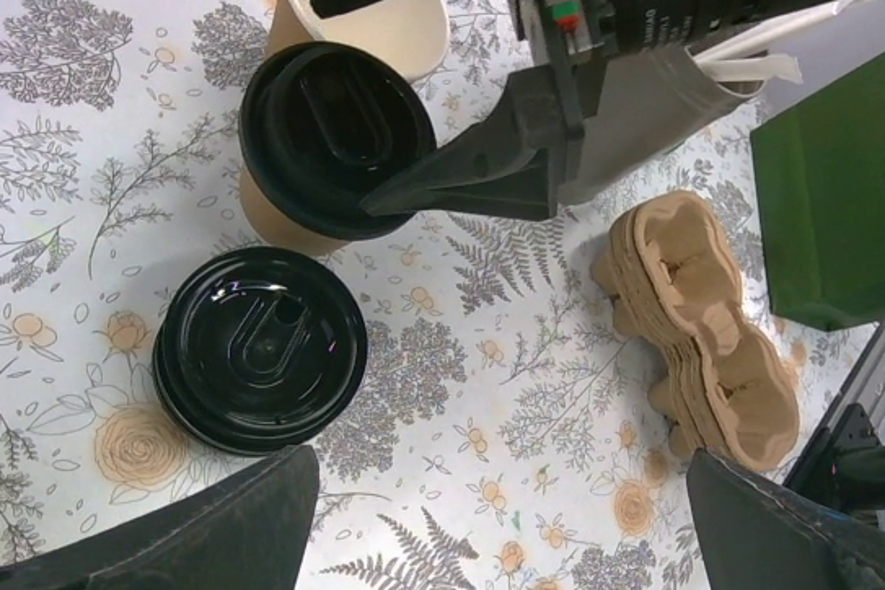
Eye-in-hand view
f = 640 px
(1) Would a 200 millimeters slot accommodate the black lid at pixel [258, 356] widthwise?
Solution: yes
